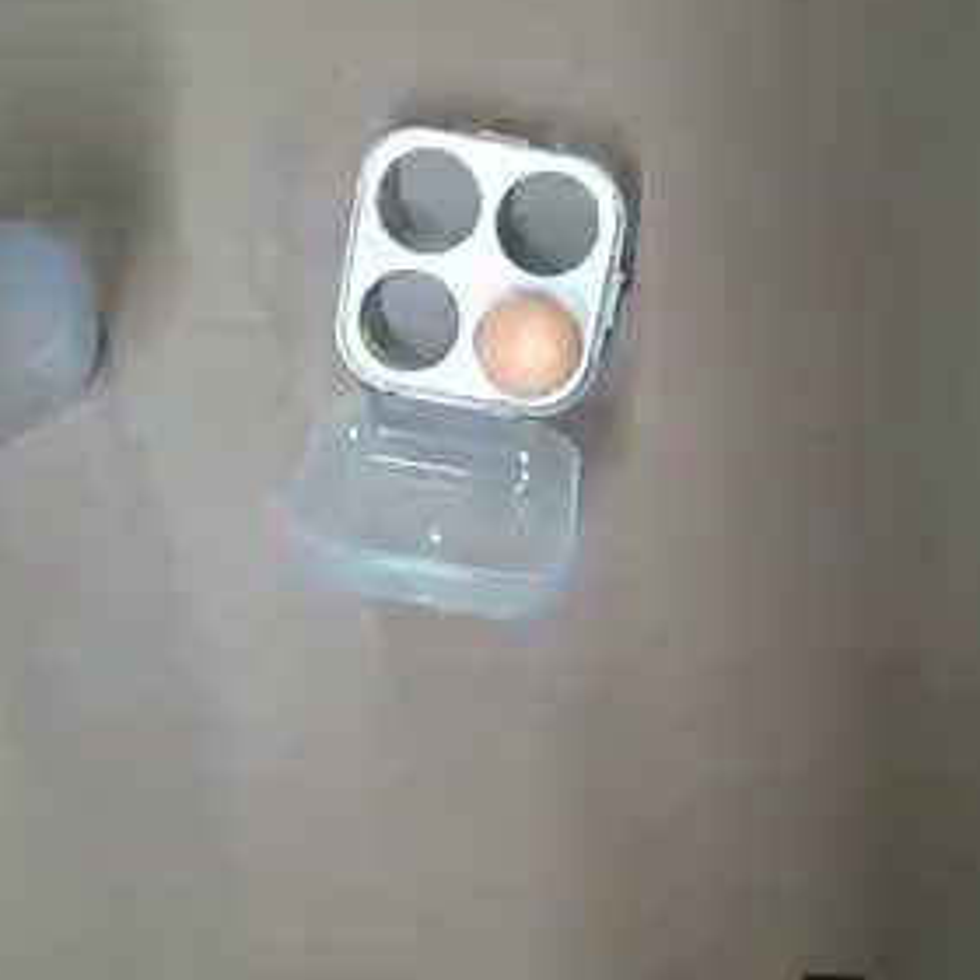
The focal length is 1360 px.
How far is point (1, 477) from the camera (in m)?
0.595
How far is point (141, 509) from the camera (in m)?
0.597
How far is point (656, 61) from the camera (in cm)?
53.6
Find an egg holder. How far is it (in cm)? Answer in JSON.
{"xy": [439, 484], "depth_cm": 52.7}
